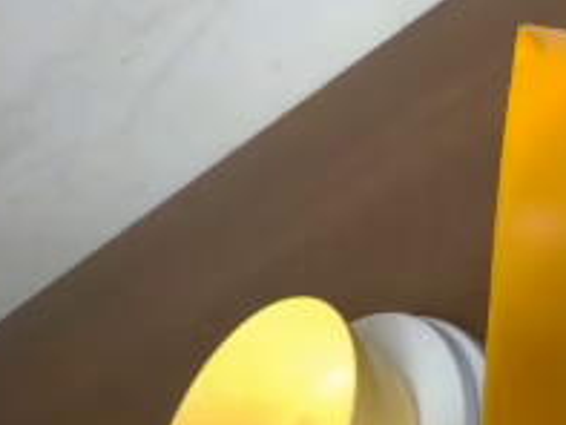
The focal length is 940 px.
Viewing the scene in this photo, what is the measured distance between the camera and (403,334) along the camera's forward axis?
396mm

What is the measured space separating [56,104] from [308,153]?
20.5 centimetres

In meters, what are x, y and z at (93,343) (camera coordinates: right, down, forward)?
(-0.140, 0.100, 0.774)

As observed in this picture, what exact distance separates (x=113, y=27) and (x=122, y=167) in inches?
5.77

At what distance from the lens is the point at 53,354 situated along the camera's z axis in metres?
0.825

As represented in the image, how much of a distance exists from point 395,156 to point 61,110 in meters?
0.293

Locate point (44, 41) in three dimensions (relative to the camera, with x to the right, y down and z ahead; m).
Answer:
(-0.158, -0.118, 0.693)

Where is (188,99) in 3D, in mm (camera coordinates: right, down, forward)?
(-65, -84, 717)

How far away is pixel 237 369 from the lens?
0.415 metres

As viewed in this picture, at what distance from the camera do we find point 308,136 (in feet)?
2.182

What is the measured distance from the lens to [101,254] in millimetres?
858

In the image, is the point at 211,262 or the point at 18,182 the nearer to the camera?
the point at 211,262

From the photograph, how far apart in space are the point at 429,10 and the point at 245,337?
30.4 cm

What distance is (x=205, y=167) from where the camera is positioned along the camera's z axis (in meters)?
0.775

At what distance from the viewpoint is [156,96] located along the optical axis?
0.719 m

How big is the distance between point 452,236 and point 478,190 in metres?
0.027

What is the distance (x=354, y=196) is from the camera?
1.878 feet

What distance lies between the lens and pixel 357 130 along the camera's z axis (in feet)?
2.002

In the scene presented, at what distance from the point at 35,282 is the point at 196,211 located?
24.6 cm
